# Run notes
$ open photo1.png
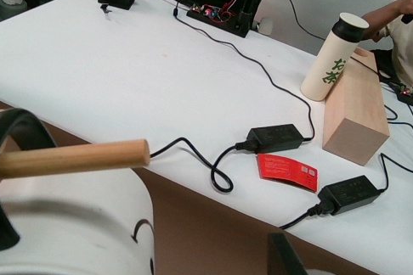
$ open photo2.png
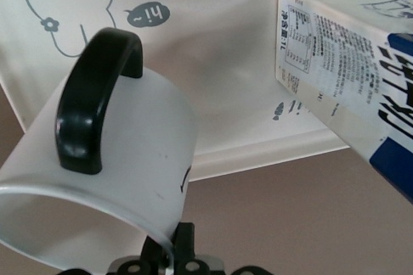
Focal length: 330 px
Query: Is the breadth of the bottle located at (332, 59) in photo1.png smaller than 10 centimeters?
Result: Yep.
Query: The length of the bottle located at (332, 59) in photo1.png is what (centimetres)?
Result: About 21.9 centimeters.
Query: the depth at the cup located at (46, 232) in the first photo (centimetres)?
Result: 12.0 centimeters or so.
